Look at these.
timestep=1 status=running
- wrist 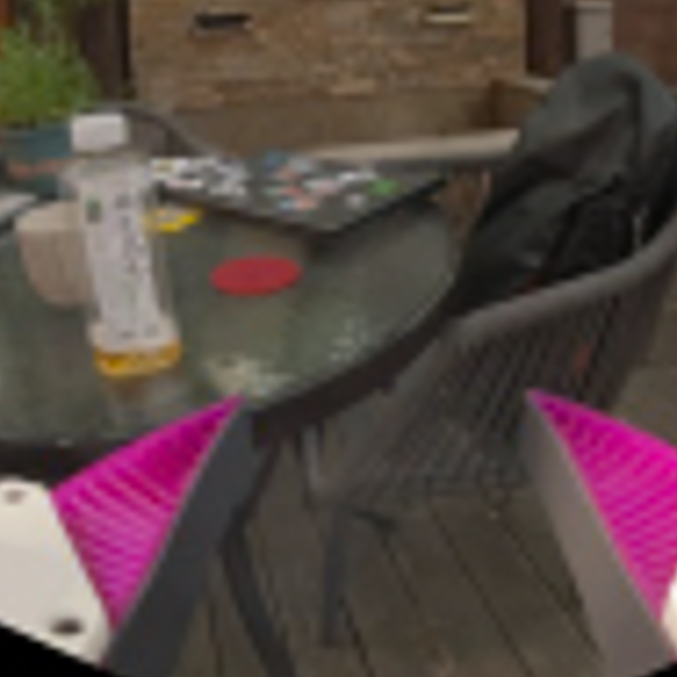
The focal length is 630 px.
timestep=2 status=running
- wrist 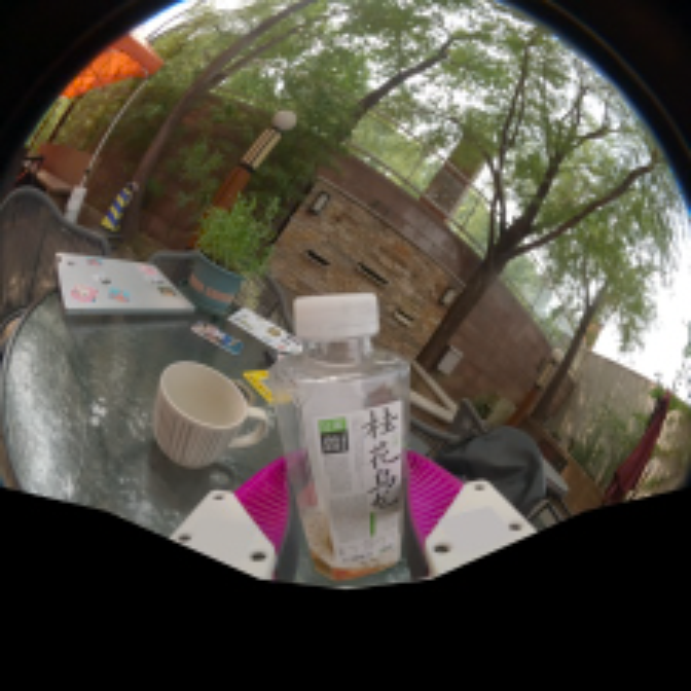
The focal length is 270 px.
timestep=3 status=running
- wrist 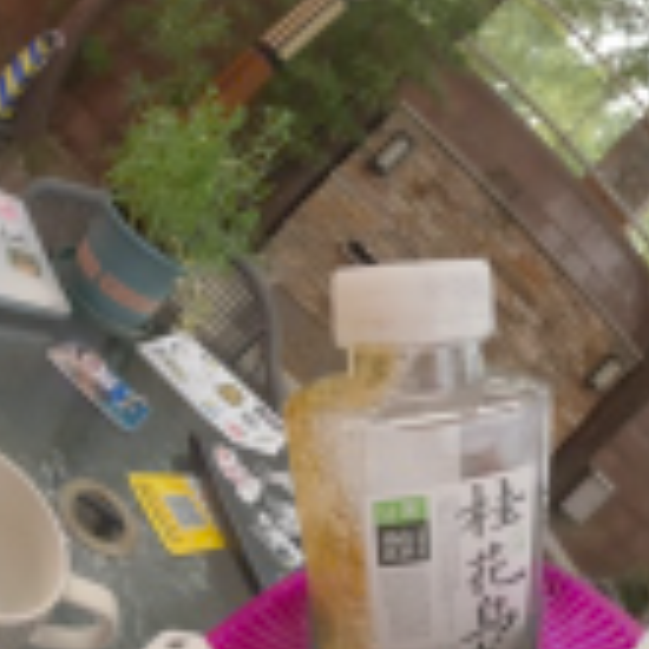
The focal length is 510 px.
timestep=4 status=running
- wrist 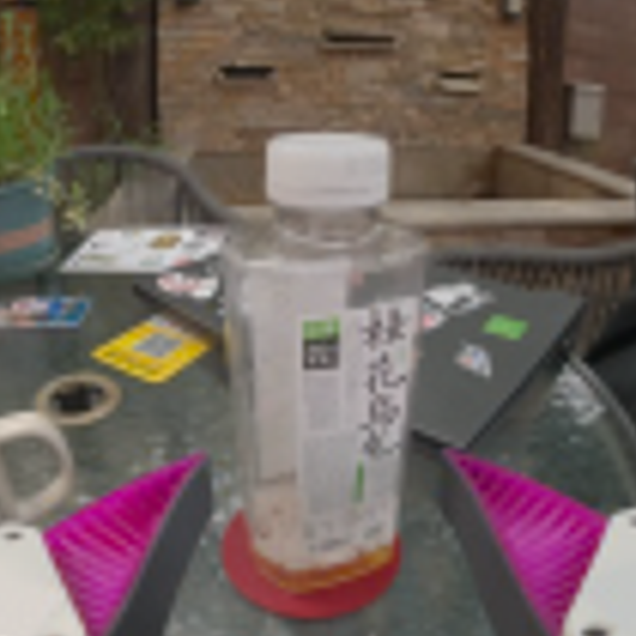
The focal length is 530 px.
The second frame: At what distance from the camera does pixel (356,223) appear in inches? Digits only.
126.2

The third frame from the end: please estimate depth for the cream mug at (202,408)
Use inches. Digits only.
10.3

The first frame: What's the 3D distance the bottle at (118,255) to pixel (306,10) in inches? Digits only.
136.1

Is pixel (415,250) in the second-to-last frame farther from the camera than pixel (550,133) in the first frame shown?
yes

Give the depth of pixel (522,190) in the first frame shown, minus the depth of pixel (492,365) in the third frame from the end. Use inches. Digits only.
-134.4

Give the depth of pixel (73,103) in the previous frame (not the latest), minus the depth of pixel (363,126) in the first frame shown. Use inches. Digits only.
-36.2

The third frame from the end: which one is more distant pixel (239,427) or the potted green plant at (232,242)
potted green plant at (232,242)

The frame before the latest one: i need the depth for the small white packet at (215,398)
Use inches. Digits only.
25.3

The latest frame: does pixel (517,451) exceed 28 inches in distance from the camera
no

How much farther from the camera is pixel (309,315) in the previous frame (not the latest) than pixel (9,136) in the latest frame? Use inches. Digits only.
114.3

